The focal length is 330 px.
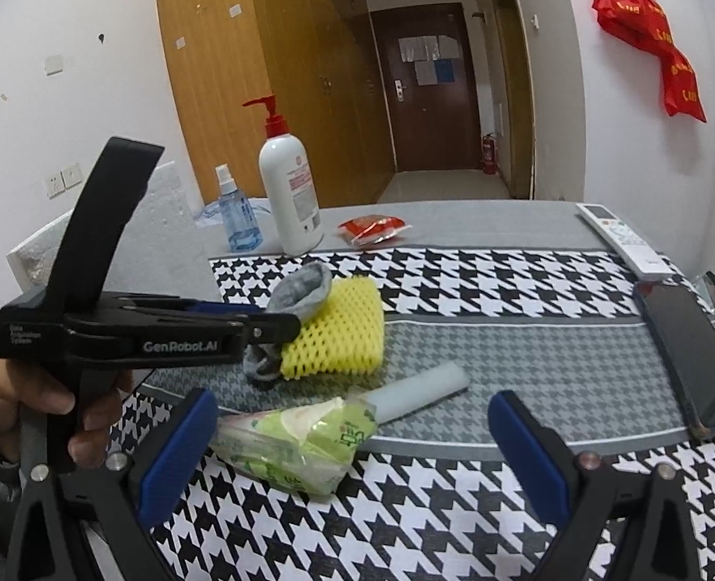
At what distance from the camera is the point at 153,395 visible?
8.85 inches

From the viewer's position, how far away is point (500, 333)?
0.225 metres

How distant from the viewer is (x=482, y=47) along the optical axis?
261.6cm

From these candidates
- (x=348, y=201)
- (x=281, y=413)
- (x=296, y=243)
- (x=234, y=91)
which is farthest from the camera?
(x=348, y=201)

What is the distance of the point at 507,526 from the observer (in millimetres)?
112

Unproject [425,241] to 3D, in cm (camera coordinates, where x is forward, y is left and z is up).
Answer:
(37.1, -8.0, 5.7)

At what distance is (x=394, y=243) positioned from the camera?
379 mm

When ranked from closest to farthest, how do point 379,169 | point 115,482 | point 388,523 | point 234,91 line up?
point 115,482
point 388,523
point 234,91
point 379,169

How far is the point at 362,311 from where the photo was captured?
8.86 inches

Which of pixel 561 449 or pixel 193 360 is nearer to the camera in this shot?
pixel 561 449

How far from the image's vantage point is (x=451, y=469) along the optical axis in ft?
0.482

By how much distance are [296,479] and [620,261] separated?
368 mm

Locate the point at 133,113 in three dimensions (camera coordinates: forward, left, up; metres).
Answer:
(1.082, 1.044, 0.839)

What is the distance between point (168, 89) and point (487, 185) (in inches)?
110.99

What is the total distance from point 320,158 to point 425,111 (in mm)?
2224

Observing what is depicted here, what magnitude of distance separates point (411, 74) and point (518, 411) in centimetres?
388.6

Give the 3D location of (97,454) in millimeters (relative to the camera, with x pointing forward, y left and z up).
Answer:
(116, 141, -88)

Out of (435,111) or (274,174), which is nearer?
(274,174)

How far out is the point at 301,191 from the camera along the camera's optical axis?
37.0 cm

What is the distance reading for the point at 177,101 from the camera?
1.310 metres

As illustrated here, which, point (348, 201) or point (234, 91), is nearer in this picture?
point (234, 91)

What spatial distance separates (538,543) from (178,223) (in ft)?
1.172

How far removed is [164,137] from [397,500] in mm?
1766
